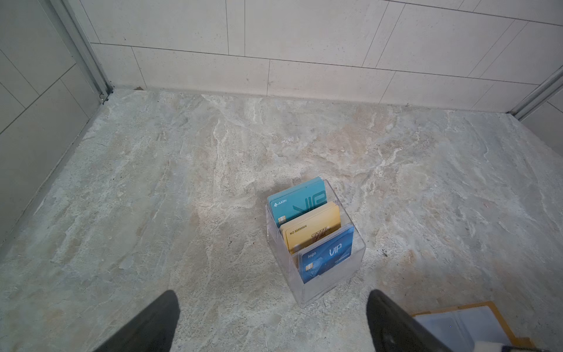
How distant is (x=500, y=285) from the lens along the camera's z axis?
301 mm

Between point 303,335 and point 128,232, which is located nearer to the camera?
point 303,335

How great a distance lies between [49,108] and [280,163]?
0.452 m

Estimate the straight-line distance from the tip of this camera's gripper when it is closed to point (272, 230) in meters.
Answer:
0.171

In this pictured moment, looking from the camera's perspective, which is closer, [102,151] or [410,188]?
[102,151]

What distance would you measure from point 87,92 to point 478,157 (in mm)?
933

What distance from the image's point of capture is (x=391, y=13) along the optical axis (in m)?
0.425

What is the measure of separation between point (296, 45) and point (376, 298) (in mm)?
520

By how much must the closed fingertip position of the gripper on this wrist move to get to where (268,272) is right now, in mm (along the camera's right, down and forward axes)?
(-4, 60, 180)

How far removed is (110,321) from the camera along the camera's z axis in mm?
226

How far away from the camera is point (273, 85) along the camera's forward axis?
53.0 cm

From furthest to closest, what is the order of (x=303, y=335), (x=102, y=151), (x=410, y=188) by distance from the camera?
(x=410, y=188)
(x=102, y=151)
(x=303, y=335)

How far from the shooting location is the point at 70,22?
387 millimetres

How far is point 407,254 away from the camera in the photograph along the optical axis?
31.2 cm

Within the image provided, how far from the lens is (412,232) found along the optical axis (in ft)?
1.103

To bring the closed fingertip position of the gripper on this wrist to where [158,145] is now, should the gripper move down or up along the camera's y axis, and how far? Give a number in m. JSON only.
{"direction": "up", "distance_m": 0.125}

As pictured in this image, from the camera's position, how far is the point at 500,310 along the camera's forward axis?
28.0 centimetres

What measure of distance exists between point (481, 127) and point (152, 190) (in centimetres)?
82.9

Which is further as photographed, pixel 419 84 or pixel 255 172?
pixel 419 84

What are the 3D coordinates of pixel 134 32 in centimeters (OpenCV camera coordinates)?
(-29.3, -31.0, 42.2)

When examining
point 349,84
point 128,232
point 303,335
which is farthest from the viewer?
point 349,84

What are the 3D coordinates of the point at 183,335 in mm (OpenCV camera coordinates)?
(-101, 159, 226)

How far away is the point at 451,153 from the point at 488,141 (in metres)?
0.147

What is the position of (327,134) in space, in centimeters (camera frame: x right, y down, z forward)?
(13.0, -11.4, 45.7)

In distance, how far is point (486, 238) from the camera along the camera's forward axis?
1.138ft

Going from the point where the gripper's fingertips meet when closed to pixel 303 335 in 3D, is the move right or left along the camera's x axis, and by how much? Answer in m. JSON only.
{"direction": "right", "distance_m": 0.040}

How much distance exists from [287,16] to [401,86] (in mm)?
365
